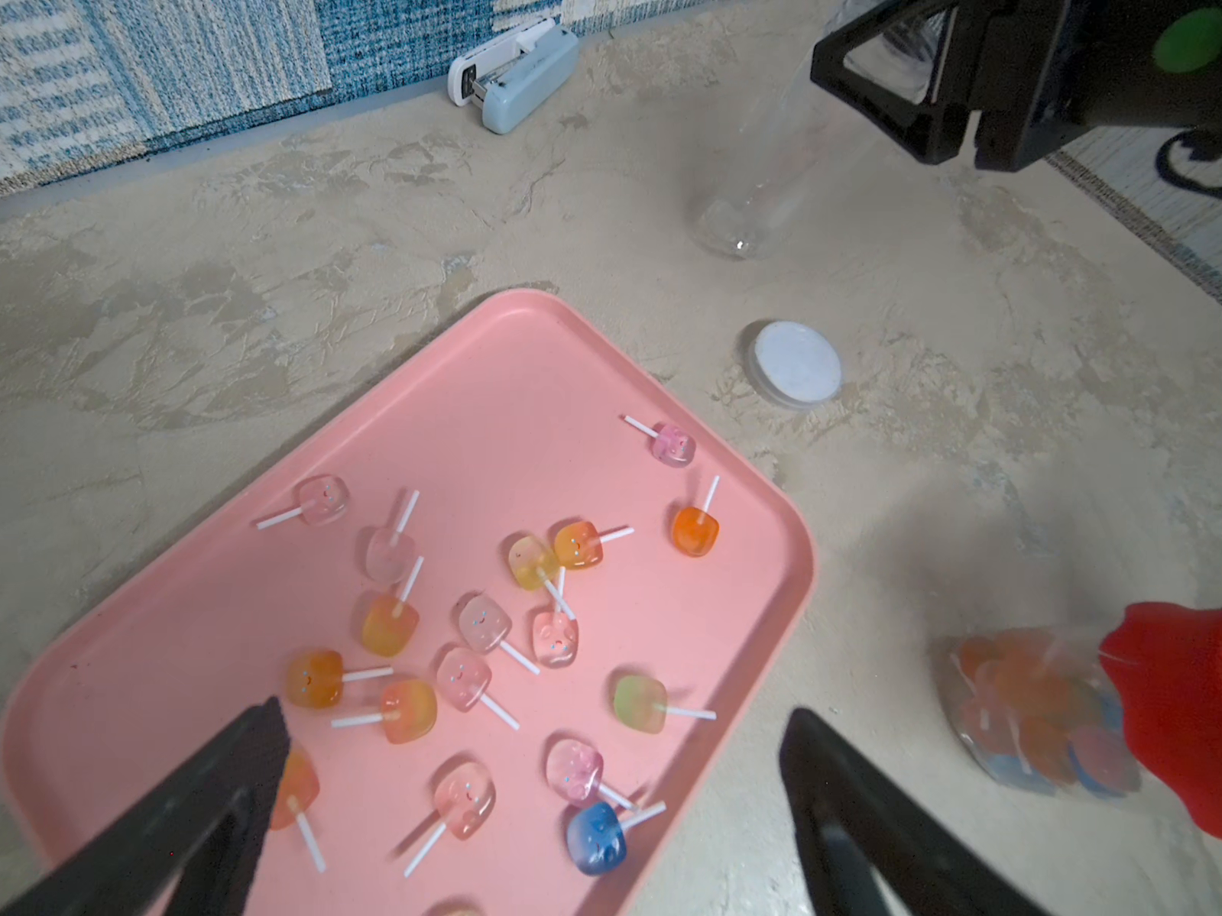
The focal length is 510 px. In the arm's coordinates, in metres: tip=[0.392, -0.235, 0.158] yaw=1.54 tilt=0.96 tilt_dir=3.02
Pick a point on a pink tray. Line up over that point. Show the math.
Pink tray: at (517, 383)
Where the gripper would land: (496, 734)
Offset right in the picture ~ 0.007 m
Offset up in the picture ~ 0.160 m
Picture right, in the arm's axes = (cos(yaw), sin(yaw)) = (cos(1.54), sin(1.54)) = (0.031, 1.000)
Picture up, in the arm's axes = (-sin(yaw), cos(yaw)) = (-1.000, 0.031)
Move = offset right * picture right + offset up * picture up = 0.007 * (0.031, 1.000) + 0.160 * (-1.000, 0.031) = (-0.160, 0.012) m
Goal = tip + move = (0.392, -0.235) + (-0.160, 0.012) = (0.232, -0.223) m
Distance to move = sqrt((-0.160)**2 + 0.012**2) = 0.160 m
Lined up to begin with (within 0.02 m)? 0.160 >= 0.02, so no
